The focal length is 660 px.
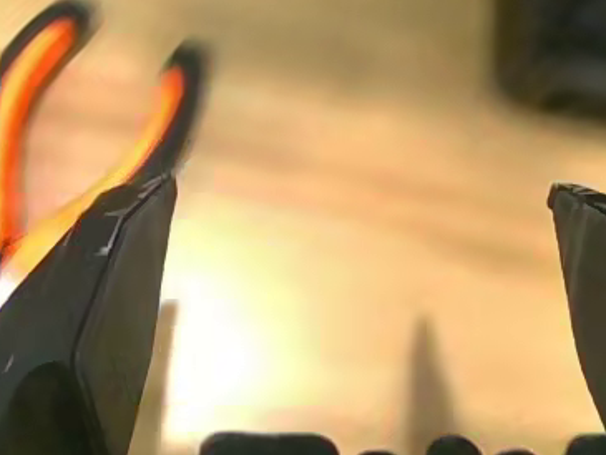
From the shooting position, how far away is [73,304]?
8.7cm

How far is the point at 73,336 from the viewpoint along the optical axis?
0.082 meters

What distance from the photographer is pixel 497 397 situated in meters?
0.207

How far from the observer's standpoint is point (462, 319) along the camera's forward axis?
21.4 cm

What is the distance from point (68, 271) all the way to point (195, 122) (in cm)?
13.0

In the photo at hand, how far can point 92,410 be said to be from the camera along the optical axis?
84mm

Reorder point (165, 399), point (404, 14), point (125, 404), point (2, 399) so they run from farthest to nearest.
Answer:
point (404, 14), point (165, 399), point (125, 404), point (2, 399)

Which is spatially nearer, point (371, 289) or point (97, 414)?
point (97, 414)

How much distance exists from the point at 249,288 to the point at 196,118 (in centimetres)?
6.0

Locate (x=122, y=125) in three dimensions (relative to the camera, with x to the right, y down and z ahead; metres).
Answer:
(-0.060, -0.034, 0.215)

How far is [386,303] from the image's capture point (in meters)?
0.211

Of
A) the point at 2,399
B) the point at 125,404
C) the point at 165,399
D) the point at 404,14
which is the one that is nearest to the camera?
the point at 2,399

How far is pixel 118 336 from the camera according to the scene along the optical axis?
96 millimetres

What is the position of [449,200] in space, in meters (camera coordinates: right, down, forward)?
(0.050, -0.010, 0.227)

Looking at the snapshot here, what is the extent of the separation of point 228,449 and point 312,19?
20.4 centimetres

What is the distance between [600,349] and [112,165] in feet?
0.510

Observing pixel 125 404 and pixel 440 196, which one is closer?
pixel 125 404

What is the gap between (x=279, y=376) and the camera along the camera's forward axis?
198 millimetres

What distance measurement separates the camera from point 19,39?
0.208 metres

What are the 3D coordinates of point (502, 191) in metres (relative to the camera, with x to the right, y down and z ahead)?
(0.071, -0.013, 0.232)

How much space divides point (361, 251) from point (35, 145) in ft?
0.358

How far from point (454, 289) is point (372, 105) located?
7.1cm
